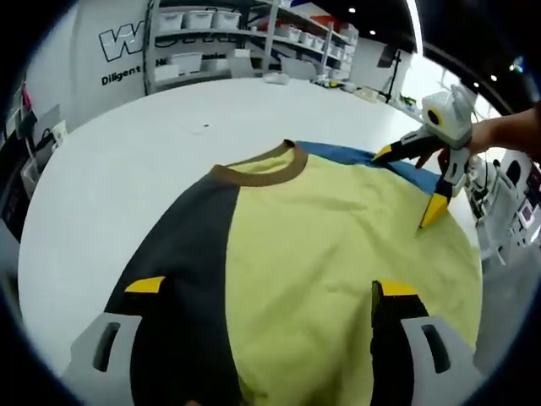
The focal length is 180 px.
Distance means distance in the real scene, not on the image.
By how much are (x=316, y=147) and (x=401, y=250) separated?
19.5 centimetres

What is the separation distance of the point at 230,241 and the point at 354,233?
0.119 metres

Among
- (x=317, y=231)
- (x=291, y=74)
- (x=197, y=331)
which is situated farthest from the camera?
(x=291, y=74)

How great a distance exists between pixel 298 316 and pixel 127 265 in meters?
0.147

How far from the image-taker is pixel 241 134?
29.0 cm

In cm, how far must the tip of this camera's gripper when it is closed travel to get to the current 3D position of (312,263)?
3.7

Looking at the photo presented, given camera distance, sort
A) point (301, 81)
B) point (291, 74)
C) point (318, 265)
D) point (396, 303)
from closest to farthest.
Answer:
point (396, 303) → point (318, 265) → point (301, 81) → point (291, 74)

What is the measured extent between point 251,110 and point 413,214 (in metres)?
0.399

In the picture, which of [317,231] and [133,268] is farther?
[317,231]

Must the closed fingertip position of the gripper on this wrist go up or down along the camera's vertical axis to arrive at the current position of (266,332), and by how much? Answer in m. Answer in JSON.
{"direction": "down", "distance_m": 0.037}

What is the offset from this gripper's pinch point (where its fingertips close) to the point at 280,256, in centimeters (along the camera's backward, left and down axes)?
(-1.5, -0.7, -0.7)

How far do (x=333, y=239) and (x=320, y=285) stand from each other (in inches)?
1.86

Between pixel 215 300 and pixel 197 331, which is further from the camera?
pixel 215 300

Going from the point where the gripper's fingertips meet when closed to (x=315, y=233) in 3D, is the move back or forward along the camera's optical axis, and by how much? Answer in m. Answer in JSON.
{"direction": "forward", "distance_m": 0.036}

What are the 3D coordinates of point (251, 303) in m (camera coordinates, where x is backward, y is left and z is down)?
(-0.112, 0.016, 0.071)

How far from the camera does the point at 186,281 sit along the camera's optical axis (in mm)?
112

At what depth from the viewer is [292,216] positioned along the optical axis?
0.171 meters

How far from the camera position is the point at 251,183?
0.191 metres

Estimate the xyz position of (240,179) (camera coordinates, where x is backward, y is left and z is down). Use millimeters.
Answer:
(-192, 37, -25)

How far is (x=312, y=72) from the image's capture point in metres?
1.391

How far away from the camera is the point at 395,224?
0.183 m

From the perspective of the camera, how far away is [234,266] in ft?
0.422

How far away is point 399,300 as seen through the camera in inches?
2.61

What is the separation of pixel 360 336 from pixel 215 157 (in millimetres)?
256

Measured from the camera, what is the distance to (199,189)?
17.8 cm

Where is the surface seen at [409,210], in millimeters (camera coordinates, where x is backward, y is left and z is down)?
(-203, -193, 11)

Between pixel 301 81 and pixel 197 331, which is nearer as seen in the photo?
pixel 197 331
